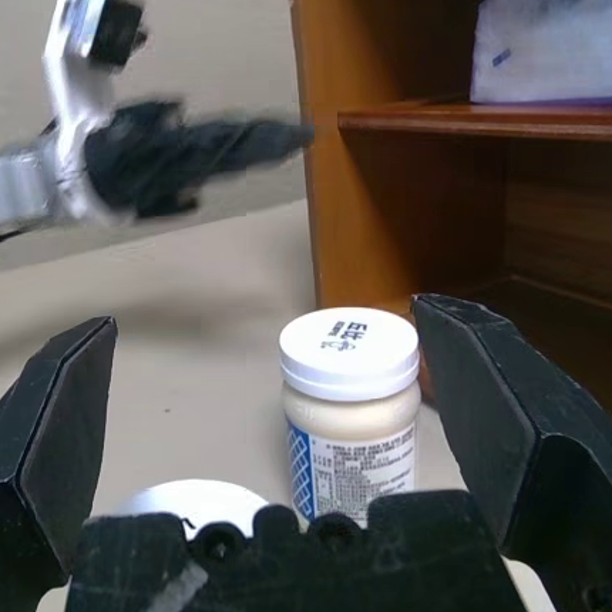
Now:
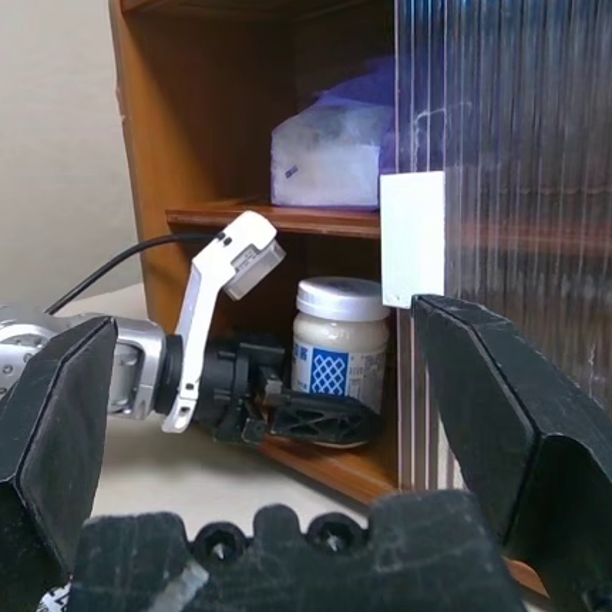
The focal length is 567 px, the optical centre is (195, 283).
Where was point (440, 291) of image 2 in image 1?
out of view
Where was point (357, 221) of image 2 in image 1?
[596, 118]
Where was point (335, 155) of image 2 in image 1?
[570, 29]
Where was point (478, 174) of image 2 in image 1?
out of view
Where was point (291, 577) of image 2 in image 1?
on the gripper
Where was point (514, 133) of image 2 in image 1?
out of view
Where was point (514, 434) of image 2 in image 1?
on the gripper
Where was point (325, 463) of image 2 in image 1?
hidden
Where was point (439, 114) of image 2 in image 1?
out of view
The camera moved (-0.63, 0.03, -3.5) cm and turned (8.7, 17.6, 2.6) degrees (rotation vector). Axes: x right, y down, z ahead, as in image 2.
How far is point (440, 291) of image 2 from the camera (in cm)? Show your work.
In image 1: out of view, so can't triangulate
Depth by eye ≈ 23.6 cm
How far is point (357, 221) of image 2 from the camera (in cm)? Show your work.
In image 1: (596, 118)
Lens distortion: small
Without the rotation = (596, 118) rotated by (-8.7, -17.6, -2.6) degrees = (363, 214)
Parallax in y = 214 − 221 = -7 px, too small to triangulate
Depth by eye ≈ 27.4 cm
